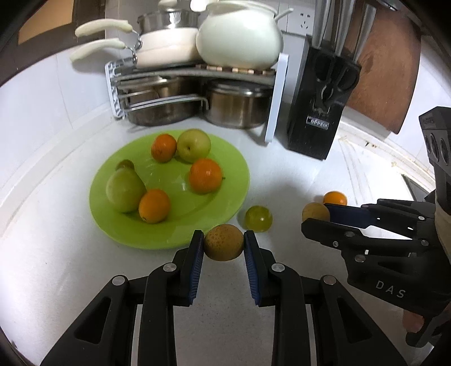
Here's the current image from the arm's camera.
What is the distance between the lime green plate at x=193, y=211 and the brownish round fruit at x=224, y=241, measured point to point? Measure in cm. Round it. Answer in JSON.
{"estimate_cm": 9}
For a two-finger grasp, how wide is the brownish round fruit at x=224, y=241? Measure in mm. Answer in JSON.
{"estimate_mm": 26}
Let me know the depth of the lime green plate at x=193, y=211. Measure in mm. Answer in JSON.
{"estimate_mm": 191}
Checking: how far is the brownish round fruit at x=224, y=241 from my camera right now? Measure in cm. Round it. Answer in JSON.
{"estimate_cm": 11}
